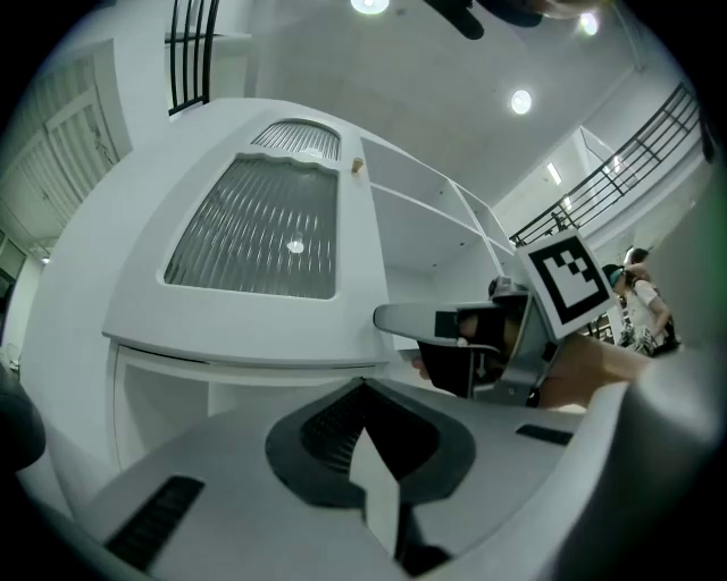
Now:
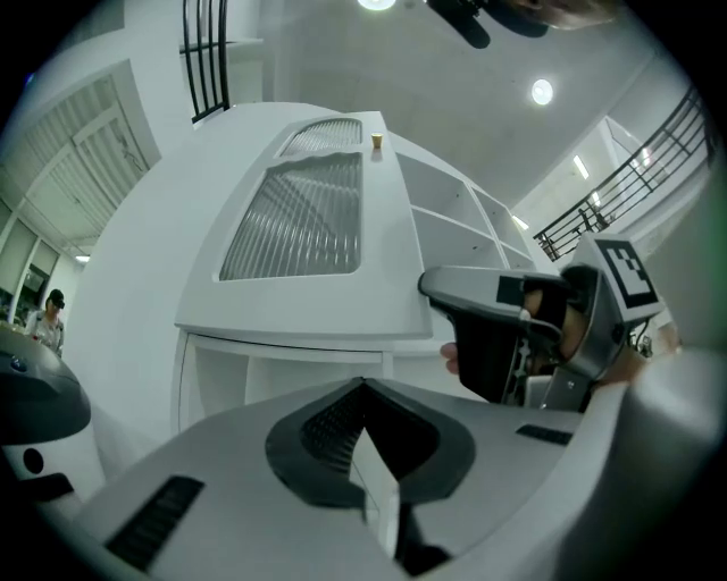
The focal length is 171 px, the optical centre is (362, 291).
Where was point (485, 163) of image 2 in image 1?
[462, 169]
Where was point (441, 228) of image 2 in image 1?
[430, 221]
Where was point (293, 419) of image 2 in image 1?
on the gripper
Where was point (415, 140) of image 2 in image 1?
[394, 143]
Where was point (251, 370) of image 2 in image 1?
[215, 388]
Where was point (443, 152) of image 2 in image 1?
[422, 156]
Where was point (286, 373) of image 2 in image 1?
[257, 391]
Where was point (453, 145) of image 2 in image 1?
[432, 150]
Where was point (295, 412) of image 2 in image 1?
on the gripper
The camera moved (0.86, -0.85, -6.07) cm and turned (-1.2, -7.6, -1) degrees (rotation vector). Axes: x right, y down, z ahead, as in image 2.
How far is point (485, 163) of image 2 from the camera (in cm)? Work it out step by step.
In image 1: (462, 169)
Lens distortion: too large to triangulate
Depth by eye ≈ 288.0 cm
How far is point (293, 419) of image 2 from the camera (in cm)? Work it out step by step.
In image 1: it moves with the camera, so can't triangulate
Depth by eye ≈ 5.6 cm
